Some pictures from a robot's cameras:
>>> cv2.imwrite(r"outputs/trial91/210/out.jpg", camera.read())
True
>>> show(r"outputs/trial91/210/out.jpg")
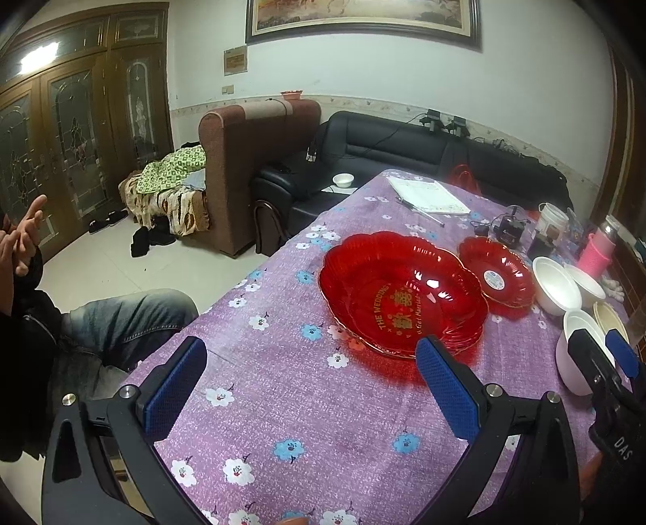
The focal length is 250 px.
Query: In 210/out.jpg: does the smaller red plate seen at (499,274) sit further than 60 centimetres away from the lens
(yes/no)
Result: No.
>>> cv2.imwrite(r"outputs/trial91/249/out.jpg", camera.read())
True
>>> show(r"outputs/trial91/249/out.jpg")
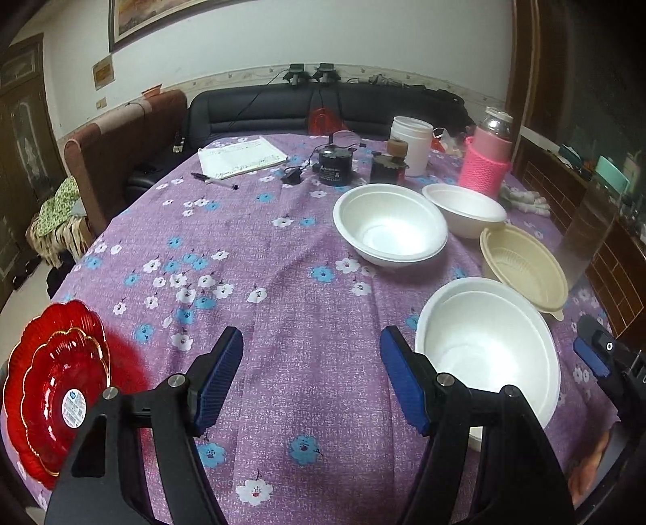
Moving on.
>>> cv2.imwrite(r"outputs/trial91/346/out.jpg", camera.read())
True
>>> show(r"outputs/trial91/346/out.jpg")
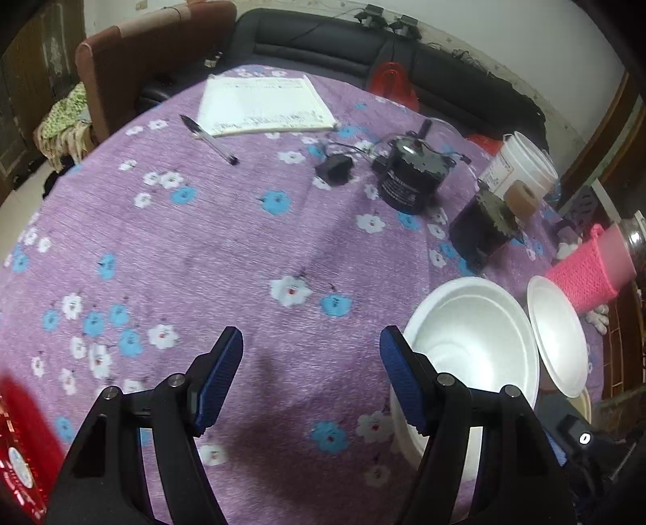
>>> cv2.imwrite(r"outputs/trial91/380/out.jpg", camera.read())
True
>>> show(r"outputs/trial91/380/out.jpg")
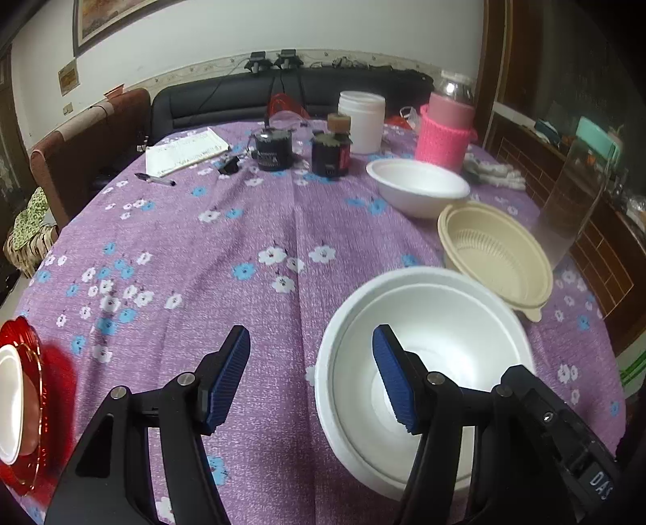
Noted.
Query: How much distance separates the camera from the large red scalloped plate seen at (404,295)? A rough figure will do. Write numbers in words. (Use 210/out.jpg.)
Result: Thirty centimetres.
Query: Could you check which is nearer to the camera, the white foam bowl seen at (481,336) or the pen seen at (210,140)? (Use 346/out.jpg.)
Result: The white foam bowl.
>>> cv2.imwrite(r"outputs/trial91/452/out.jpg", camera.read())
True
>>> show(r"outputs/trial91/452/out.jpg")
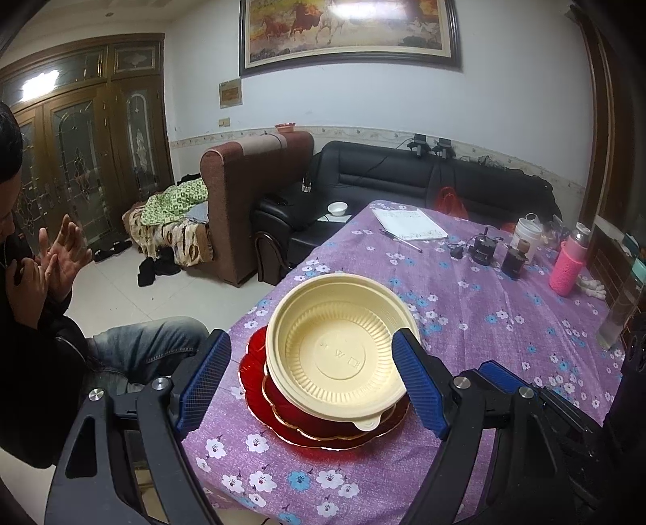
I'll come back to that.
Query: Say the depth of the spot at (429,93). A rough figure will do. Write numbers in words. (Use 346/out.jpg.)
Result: Eighty-six centimetres.
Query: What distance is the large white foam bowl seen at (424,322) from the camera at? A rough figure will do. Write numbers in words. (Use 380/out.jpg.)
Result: Seventeen centimetres.
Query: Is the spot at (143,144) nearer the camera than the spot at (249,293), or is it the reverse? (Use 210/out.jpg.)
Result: The spot at (249,293).
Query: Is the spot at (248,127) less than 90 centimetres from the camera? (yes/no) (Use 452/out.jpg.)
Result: No.
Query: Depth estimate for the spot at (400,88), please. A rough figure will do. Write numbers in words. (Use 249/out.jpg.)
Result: One hundred fifteen centimetres.
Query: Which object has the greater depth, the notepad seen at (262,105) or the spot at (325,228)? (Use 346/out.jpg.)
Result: The notepad seen at (262,105).
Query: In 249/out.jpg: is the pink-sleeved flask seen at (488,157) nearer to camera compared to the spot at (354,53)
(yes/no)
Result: Yes.
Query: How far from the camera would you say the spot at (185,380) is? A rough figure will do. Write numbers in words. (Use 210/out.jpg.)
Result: Eight centimetres.
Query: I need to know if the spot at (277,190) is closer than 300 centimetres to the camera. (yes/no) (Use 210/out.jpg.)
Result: Yes.
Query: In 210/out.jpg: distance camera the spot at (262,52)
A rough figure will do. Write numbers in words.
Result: One hundred fifty-five centimetres.
